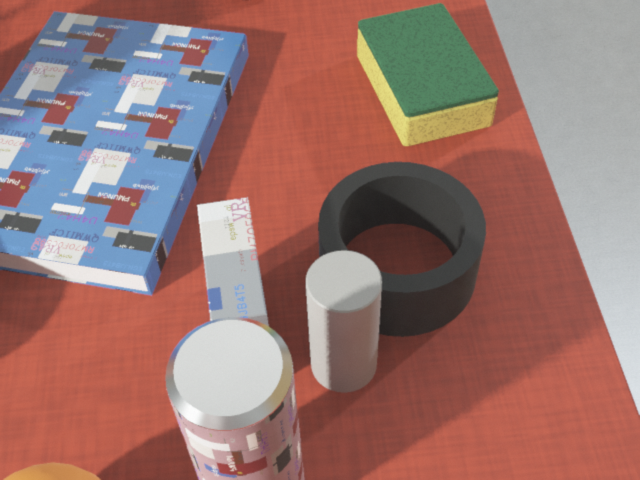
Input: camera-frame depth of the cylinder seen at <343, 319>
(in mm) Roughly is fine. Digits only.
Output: 419
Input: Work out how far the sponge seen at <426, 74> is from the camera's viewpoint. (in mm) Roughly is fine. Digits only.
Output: 596
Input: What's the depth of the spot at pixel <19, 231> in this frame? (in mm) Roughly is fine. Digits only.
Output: 534
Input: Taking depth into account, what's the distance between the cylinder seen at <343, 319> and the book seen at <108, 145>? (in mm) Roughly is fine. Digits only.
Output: 250
